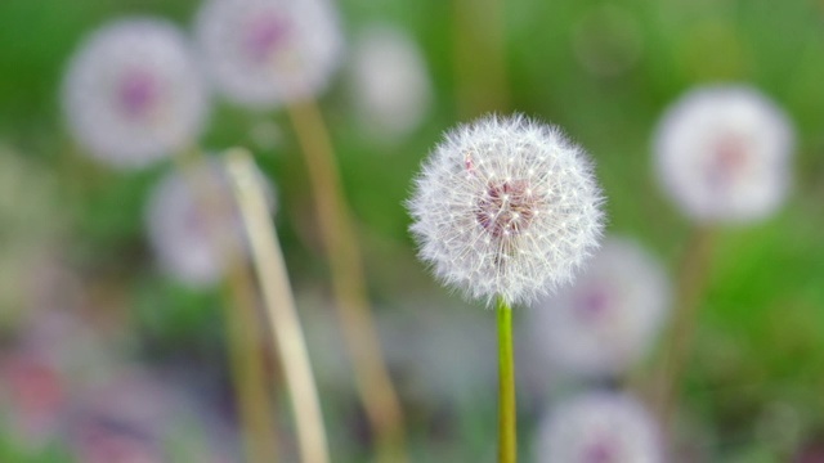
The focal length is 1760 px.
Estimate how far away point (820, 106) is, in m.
0.731
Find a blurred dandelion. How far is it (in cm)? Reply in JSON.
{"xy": [134, 93], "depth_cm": 58.4}
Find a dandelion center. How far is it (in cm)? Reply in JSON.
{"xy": [506, 208], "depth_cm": 36.7}
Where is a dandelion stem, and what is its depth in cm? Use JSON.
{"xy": [684, 320], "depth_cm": 53.4}
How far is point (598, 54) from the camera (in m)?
0.757
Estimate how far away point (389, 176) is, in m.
0.696
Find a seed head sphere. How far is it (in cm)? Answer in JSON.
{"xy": [506, 210], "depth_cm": 36.7}
